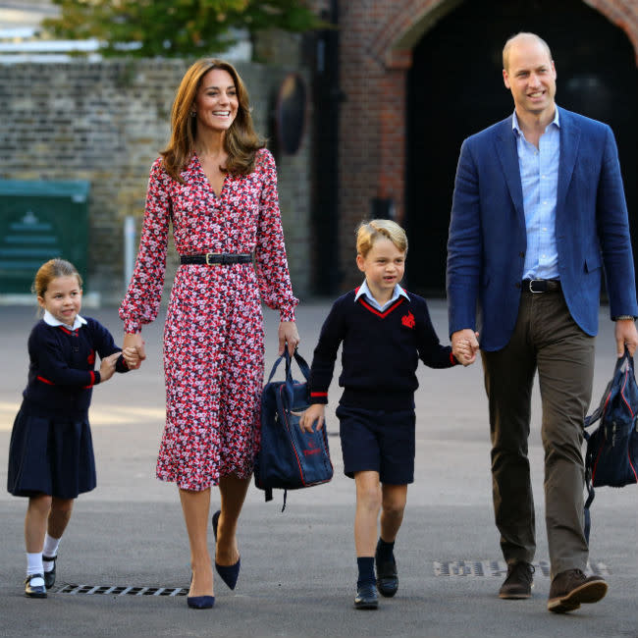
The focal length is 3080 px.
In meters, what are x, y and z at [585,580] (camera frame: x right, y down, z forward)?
(0.88, 0.86, 10.14)

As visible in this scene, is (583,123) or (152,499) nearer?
(583,123)

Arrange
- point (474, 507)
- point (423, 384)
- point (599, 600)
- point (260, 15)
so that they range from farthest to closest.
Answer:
point (260, 15)
point (423, 384)
point (474, 507)
point (599, 600)

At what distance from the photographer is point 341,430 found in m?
11.0

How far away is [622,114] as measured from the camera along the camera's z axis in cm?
4094

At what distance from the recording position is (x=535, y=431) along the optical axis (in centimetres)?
1920

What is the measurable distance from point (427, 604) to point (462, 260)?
1.23 metres

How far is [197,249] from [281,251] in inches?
21.0

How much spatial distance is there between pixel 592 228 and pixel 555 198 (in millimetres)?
182

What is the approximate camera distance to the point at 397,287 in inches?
440

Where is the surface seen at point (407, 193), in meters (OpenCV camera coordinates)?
(1.24, -1.75, 43.00)

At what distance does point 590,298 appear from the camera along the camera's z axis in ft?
35.4

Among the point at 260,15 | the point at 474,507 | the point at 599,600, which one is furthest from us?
the point at 260,15

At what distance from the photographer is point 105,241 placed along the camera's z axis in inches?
1524

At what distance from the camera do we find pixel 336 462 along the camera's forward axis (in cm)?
1684

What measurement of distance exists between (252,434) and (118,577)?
36.8 inches

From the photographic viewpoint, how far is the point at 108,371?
11.2m

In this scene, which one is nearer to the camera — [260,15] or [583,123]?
[583,123]

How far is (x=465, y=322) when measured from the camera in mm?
10891

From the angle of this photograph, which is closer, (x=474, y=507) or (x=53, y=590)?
(x=53, y=590)

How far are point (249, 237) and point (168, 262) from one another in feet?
84.1

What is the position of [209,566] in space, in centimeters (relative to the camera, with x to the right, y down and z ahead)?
(-38, 87, 1074)

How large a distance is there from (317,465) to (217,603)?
2.01ft
